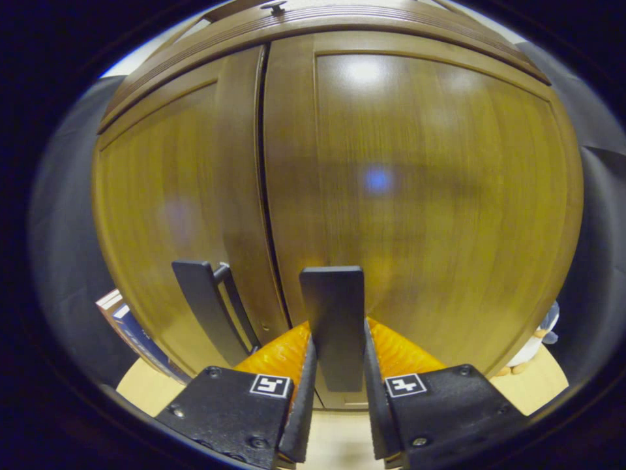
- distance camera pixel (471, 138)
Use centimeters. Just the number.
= 8.7
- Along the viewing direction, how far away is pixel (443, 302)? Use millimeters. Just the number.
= 130
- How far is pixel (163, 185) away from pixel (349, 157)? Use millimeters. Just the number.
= 148
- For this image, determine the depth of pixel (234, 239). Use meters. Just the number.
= 0.140
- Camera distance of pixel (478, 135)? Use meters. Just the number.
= 0.084
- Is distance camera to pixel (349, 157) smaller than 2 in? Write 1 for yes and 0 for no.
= 0
